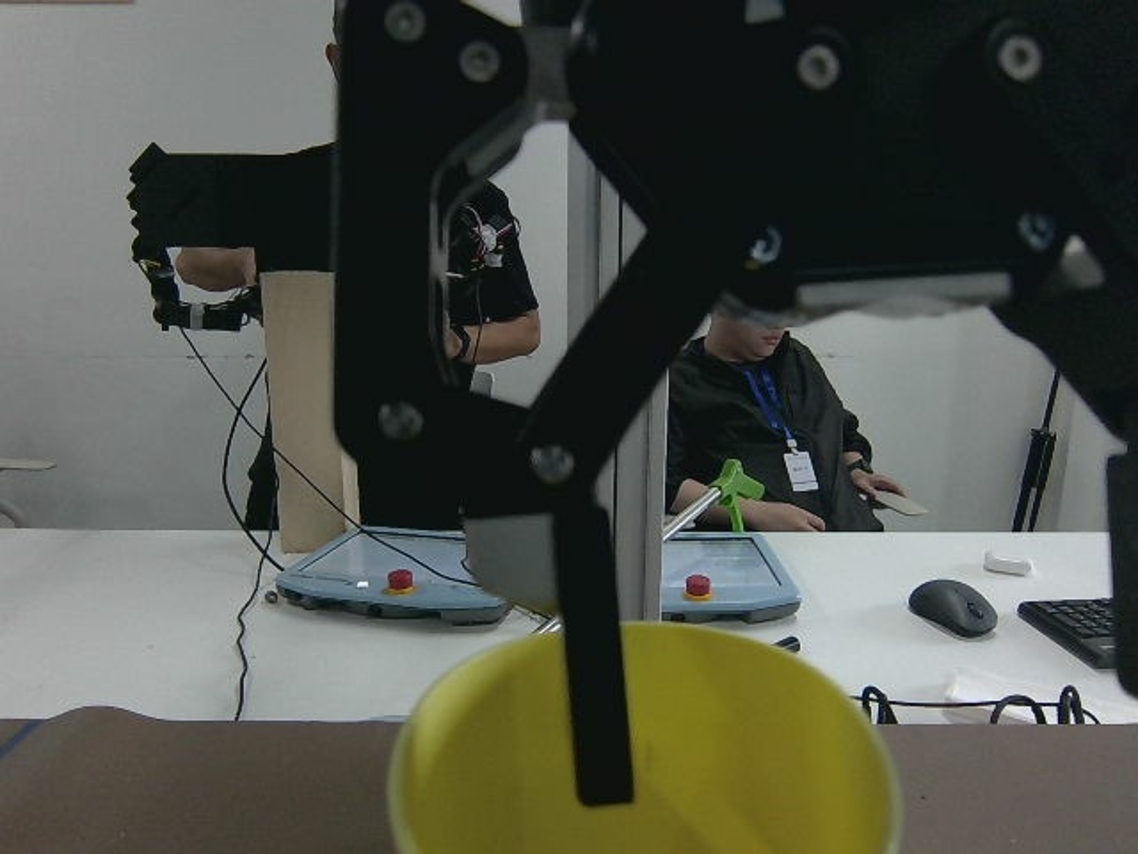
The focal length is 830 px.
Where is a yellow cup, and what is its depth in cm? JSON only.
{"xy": [756, 757], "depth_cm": 13.9}
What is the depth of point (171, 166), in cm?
107.6
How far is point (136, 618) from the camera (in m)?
0.984
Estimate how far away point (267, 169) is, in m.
1.078
